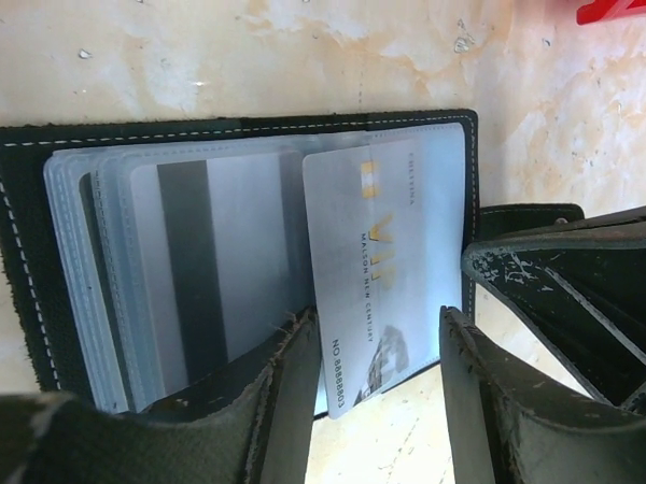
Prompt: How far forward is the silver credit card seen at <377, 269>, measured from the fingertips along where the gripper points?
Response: ~0.018 m

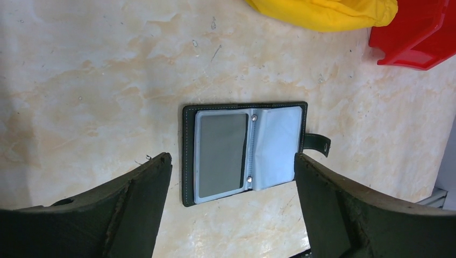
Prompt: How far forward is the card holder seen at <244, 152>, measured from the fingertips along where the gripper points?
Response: ~0.060 m

